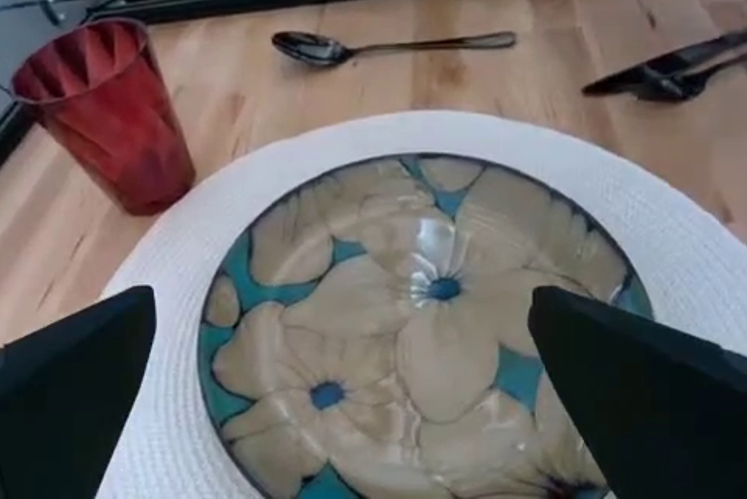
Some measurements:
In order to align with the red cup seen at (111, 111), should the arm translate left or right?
left
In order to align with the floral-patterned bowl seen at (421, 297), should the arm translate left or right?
right
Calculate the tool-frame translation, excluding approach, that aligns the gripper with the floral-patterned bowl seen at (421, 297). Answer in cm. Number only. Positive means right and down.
(5.6, 7.7)
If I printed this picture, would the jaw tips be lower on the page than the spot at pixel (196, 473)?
no
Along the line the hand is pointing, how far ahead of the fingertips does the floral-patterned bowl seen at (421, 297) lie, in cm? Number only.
15.0
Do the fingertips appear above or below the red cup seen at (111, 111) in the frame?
below
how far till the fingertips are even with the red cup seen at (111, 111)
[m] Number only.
0.216
